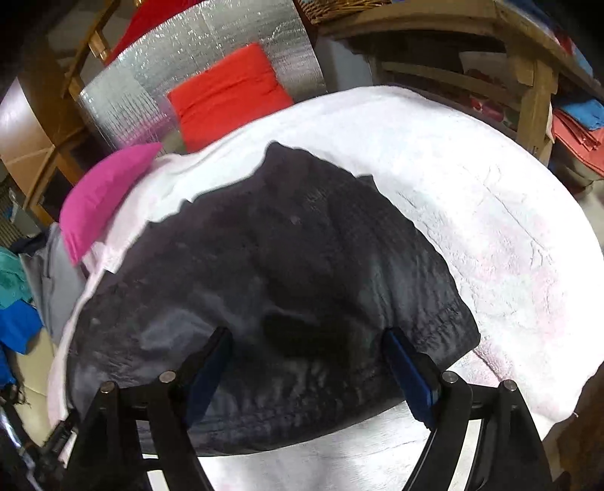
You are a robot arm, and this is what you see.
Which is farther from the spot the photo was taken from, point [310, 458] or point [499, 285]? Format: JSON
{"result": "point [499, 285]"}
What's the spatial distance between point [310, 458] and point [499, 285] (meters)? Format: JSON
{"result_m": 0.193}
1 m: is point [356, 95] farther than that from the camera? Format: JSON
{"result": false}
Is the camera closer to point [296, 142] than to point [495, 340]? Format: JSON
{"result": false}
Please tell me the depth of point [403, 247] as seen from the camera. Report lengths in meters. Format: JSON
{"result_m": 0.129}
